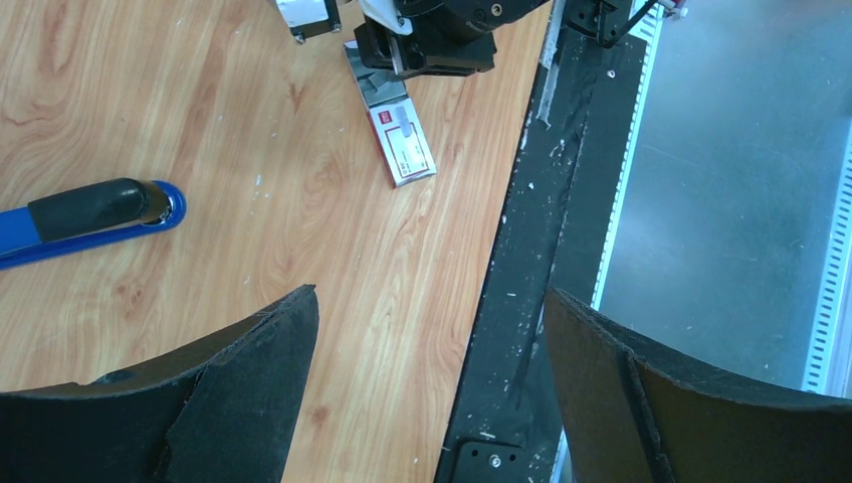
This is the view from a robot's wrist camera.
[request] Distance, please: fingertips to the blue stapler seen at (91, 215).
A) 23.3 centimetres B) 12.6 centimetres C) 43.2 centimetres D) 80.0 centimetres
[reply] A)
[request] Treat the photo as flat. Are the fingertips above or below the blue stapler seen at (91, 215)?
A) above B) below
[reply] B)
